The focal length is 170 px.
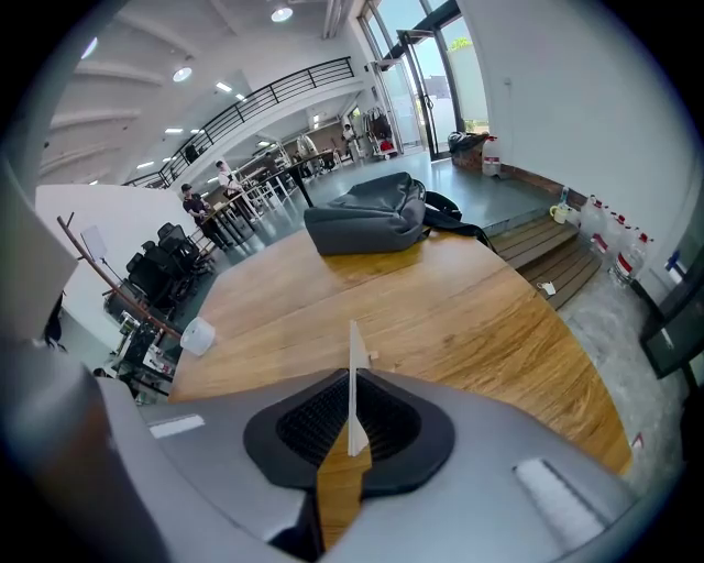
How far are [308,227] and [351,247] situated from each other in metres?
0.137

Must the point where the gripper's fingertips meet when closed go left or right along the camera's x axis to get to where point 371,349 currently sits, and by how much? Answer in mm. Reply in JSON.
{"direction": "right", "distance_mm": 37}

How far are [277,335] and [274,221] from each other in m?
3.276

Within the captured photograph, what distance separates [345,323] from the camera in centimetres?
30.1

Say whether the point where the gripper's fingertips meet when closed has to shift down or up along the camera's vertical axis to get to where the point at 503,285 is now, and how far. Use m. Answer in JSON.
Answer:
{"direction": "up", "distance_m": 0.053}

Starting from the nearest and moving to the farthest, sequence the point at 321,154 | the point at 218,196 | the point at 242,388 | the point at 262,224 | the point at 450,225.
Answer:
the point at 242,388
the point at 450,225
the point at 321,154
the point at 262,224
the point at 218,196

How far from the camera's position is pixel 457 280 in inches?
11.06

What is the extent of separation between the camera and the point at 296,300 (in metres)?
0.389

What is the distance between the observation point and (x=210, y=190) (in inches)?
138.96

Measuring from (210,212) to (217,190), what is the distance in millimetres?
1822

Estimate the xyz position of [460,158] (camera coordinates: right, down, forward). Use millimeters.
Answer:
(1611, -1890, 1865)

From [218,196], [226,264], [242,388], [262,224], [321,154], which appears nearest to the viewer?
[242,388]

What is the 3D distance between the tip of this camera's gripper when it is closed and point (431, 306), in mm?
215

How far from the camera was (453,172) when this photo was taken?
192.3 cm

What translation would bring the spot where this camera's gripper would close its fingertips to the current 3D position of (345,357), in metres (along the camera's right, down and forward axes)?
(-0.003, 0.064, 0.151)

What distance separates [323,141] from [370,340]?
553.9 centimetres

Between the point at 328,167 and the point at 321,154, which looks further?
the point at 328,167

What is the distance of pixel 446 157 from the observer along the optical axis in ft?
7.616

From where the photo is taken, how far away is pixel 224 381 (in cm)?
29.1

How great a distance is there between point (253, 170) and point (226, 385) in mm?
5457

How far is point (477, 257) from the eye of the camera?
296mm

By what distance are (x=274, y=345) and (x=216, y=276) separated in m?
2.547

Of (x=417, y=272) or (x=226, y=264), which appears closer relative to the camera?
(x=417, y=272)

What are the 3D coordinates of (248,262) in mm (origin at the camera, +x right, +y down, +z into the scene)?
(-464, -104, 669)

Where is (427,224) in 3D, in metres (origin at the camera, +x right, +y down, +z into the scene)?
(0.203, -0.164, 0.413)

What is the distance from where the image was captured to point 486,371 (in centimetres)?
17.1

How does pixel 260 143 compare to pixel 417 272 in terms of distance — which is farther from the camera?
pixel 260 143
